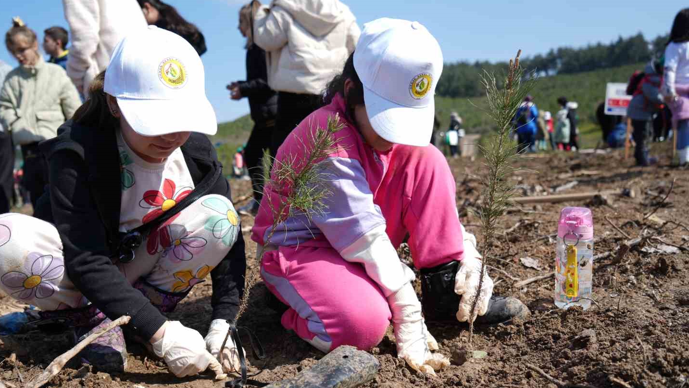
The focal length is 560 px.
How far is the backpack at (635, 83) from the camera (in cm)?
676.6
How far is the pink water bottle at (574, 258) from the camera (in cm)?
215.6
